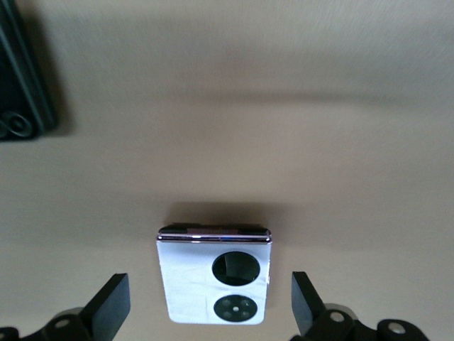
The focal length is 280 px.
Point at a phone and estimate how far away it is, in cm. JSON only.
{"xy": [215, 266], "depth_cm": 18.2}
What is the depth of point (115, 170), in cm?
16.4
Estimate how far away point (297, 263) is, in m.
0.198
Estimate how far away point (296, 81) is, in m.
0.137
